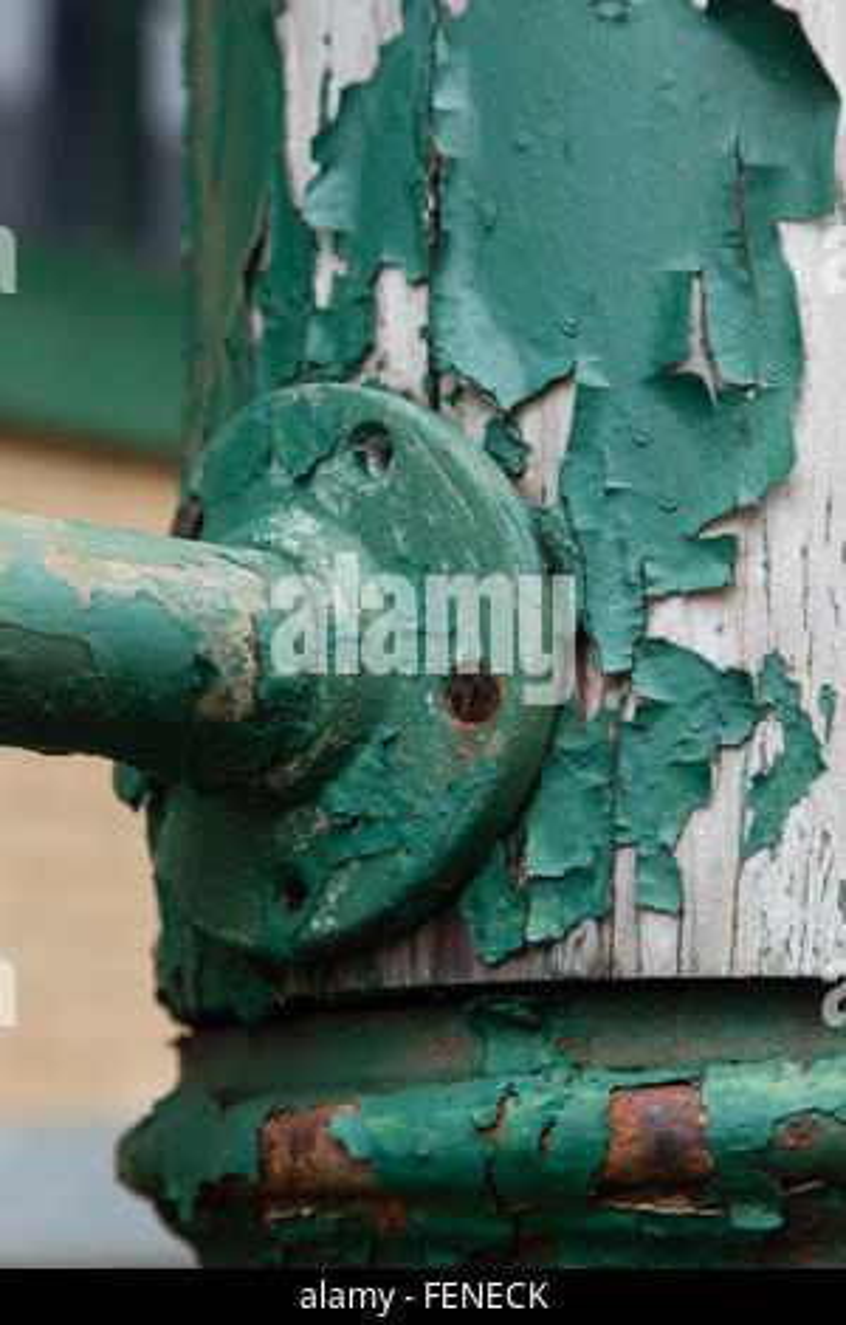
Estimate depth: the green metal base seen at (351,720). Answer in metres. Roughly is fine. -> 0.47 metres
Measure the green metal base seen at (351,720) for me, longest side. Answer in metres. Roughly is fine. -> 0.10 metres
